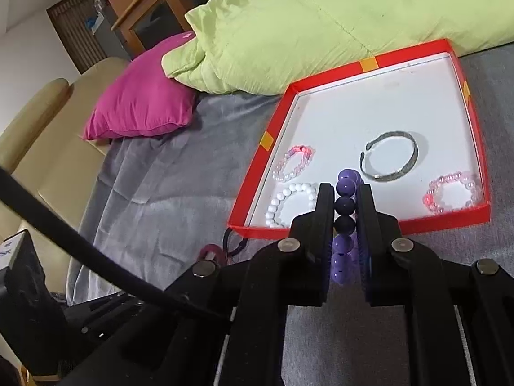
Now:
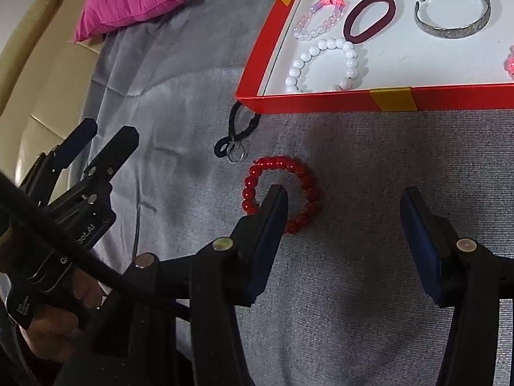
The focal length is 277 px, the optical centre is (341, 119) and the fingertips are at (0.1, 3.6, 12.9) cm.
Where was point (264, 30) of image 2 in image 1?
[250, 171]
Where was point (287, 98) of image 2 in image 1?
[267, 230]
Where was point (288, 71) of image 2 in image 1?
[268, 207]
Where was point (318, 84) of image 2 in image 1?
[289, 219]
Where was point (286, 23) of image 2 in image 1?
[267, 165]
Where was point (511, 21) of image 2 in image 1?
[435, 157]
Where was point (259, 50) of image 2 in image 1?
[246, 188]
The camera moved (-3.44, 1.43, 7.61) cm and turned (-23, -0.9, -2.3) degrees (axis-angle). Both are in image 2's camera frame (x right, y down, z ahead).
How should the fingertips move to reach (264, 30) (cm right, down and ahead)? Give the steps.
Same point in image 1: (250, 171)
Lens distortion: too large to triangulate
Estimated depth ≈ 25.4 cm
Right of the camera ≈ -7.5 cm
Down from the camera ≈ -8.7 cm
From the fingertips = (right, down, depth) − fingertips = (-7.5, -8.7, 25.4) − (0.1, 3.6, 12.9) = (-7.6, -12.3, 12.5) cm
If I closed now, would that point be between the fingertips? no
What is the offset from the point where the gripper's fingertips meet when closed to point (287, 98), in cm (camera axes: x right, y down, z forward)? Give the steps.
Same point in image 1: (267, 230)
Lens distortion: too large to triangulate
Estimated depth ≈ 19.7 cm
Right of the camera = (x − centre x) × depth ÷ focal length = (287 − 341) × 19.7 ÷ 277 = -3.8 cm
Down from the camera = (y − centre y) × depth ÷ focal length = (98 − 119) × 19.7 ÷ 277 = -1.5 cm
From the fingertips = (right, down, depth) − fingertips = (-3.8, -1.5, 19.7) − (0.1, 3.6, 12.9) = (-3.9, -5.1, 6.8) cm
If I closed now, would that point be between the fingertips? no
